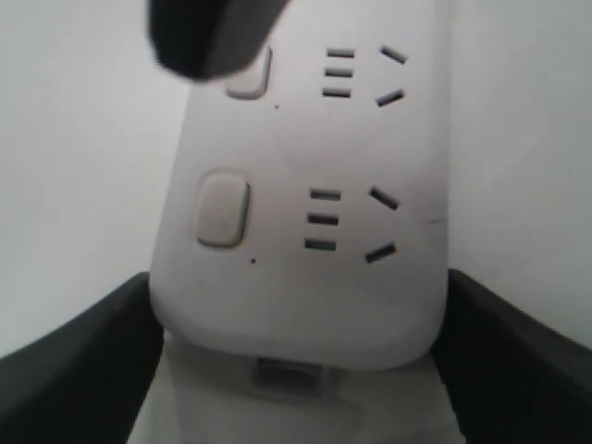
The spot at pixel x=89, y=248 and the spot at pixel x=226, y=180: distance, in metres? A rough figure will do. 0.06 metres
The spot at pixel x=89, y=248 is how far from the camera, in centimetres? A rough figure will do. 14 centimetres
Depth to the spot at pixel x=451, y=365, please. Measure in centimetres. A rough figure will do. 8 centimetres
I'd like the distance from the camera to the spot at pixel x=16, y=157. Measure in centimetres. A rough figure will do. 15 centimetres
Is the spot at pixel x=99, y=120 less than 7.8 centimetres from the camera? no
